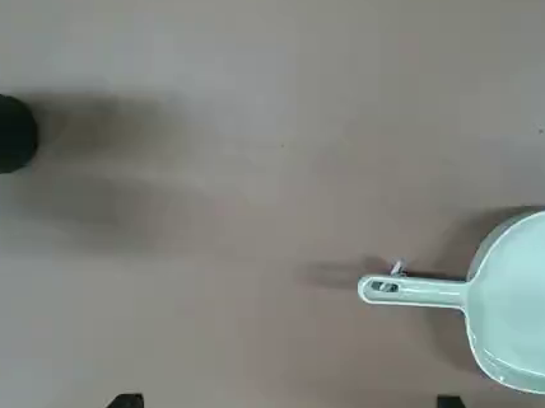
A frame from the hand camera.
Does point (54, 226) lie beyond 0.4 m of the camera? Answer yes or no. yes
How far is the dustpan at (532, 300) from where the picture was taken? roughly 0.570 m
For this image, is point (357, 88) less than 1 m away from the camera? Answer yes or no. yes
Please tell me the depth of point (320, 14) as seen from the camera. roughly 0.579 m
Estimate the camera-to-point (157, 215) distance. roughly 0.629 m
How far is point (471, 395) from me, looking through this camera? roughly 0.594 m
